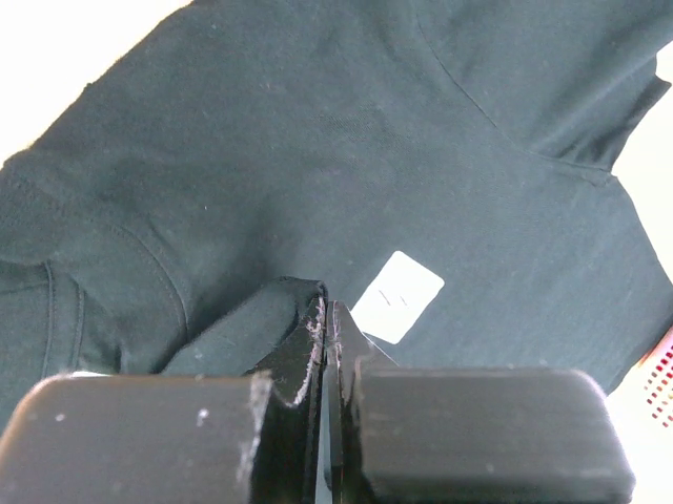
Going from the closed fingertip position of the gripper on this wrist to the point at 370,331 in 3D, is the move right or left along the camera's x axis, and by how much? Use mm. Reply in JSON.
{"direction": "right", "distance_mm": 23}

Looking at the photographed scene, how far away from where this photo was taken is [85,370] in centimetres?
16.5

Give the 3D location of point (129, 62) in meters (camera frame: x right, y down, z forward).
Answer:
(-0.064, -0.059, 0.126)

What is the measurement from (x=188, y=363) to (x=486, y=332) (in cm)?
21.9

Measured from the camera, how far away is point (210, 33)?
134 millimetres

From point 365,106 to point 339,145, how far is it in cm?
1.9

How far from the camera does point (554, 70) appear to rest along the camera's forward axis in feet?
0.70

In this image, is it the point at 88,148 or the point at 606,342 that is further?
the point at 606,342

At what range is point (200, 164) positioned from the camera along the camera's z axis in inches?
5.66

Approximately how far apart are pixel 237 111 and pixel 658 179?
1.114 feet

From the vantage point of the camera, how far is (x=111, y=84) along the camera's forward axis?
0.12 meters

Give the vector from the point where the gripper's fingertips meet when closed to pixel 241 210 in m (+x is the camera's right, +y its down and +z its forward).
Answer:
(-0.035, -0.036, 0.017)

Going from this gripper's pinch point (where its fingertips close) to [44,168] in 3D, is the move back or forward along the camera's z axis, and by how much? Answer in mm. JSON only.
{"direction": "back", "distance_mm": 34}

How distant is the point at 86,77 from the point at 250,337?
11.1 cm

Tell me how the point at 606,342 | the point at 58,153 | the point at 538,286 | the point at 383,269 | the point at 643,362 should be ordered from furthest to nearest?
the point at 643,362 > the point at 606,342 > the point at 538,286 > the point at 383,269 > the point at 58,153

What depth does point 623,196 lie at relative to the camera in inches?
12.17

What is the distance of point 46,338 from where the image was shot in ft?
0.50

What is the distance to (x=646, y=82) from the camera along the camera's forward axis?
0.846 ft

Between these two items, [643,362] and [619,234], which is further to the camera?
[643,362]

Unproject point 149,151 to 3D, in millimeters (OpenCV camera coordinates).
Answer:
(-59, -32, 129)

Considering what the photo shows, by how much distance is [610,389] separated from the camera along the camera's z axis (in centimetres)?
52.8

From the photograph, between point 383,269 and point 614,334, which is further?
point 614,334

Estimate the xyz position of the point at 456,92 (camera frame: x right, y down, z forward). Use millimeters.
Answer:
(55, -75, 190)

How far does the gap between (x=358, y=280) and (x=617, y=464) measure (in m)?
0.19

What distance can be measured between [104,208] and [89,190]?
0.40 inches

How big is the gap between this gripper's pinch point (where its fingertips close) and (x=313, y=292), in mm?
25

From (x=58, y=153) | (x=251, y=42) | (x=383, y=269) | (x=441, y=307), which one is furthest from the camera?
(x=441, y=307)
